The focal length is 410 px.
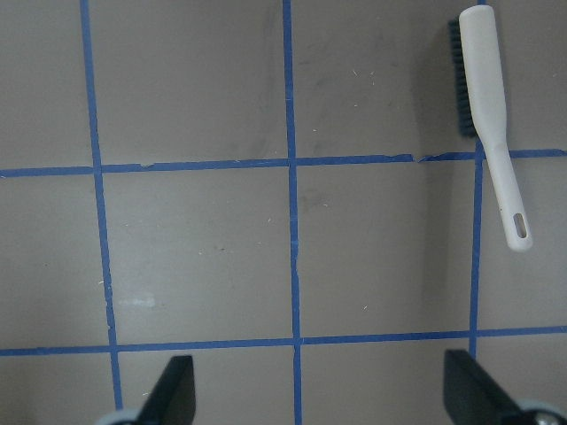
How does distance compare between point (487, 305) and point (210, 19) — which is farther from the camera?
point (487, 305)

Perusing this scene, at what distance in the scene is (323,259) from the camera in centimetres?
53.8

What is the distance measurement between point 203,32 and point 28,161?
27.0cm

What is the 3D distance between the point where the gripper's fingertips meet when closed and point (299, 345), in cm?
41.3

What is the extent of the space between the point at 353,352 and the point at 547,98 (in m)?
0.411

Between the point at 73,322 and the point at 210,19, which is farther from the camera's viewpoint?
the point at 73,322

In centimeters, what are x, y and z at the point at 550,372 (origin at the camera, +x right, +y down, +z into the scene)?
(36.9, 22.0, 56.7)

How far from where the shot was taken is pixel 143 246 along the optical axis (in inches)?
20.94

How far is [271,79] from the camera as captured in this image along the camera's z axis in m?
0.503

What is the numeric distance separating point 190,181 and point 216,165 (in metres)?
0.039

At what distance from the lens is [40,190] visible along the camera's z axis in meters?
0.519

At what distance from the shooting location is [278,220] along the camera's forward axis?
1.738ft

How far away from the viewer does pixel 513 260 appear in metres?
0.543

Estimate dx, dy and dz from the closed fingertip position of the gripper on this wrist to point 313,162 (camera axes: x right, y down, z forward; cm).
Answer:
(2.4, -12.3, 35.9)

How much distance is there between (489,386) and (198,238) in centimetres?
44.8

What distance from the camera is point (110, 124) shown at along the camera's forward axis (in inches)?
20.00

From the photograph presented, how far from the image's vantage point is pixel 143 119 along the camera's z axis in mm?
508

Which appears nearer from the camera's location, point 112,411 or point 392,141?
point 392,141

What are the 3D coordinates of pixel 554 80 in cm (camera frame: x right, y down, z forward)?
(33.5, -16.7, 50.9)

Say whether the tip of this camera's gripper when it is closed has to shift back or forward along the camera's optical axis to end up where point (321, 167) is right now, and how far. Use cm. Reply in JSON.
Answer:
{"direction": "forward", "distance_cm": 36.0}

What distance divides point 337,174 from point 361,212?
0.057 metres

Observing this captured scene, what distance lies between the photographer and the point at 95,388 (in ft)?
1.838

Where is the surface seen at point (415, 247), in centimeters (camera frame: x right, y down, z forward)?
(17.2, 4.4, 53.8)

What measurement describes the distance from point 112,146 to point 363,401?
476 millimetres

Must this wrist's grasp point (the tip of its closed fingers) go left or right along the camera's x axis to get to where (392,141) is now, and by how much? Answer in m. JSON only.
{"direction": "right", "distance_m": 0.123}
